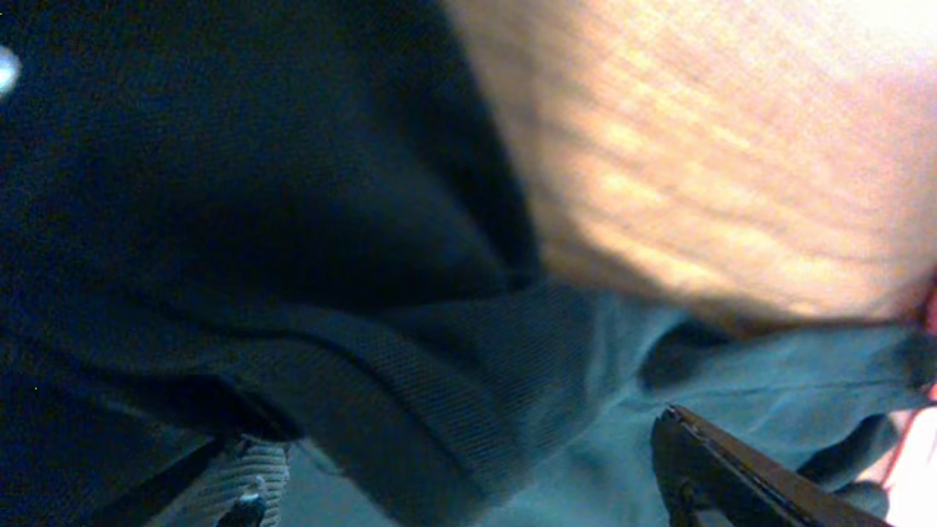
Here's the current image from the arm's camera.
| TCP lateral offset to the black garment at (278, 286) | Left: 4.1 cm |
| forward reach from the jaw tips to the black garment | 2.0 cm |
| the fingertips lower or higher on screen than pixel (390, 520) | Higher |
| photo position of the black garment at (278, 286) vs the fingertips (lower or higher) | Higher |
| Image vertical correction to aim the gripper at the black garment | Up |
